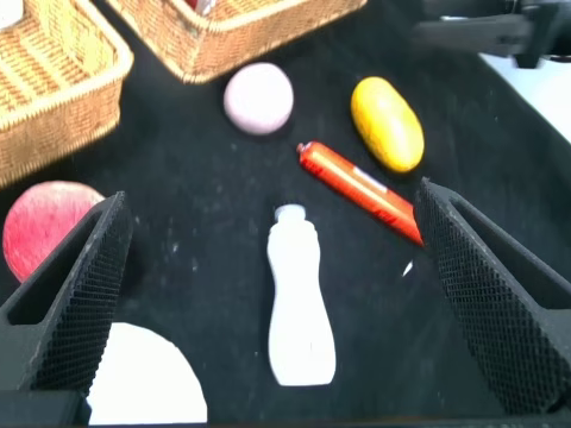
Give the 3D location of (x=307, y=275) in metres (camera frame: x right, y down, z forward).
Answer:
(0.016, 0.047, 0.297)

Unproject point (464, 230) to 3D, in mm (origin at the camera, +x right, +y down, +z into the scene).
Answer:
(44, 4, 102)

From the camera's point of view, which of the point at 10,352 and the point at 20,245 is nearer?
the point at 10,352

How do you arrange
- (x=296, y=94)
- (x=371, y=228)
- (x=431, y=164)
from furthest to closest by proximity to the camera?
(x=431, y=164), (x=296, y=94), (x=371, y=228)

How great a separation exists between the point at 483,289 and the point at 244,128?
0.30 meters

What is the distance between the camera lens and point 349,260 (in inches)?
14.27

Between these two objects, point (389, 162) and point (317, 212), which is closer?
point (317, 212)

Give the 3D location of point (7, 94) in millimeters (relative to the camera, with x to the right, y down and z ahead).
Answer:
(-214, -92, 272)

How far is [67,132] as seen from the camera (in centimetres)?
26.2

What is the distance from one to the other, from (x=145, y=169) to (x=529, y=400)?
28.5cm

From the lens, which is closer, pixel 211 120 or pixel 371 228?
pixel 211 120

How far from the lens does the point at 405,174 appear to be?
456 millimetres

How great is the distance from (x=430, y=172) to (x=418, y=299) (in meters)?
0.17

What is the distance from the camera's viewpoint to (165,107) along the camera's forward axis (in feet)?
1.12

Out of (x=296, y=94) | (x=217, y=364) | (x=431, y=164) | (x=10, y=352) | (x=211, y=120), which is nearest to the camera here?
(x=10, y=352)

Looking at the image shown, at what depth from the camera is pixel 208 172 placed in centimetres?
33.2

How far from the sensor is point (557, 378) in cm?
7.4

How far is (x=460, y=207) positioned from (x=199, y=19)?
29.1 centimetres

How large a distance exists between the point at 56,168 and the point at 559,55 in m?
0.42

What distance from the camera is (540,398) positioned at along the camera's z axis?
78 millimetres

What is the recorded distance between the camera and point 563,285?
0.09m

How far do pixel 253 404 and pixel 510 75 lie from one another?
68.2 centimetres

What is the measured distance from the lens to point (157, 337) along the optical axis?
22.3 cm
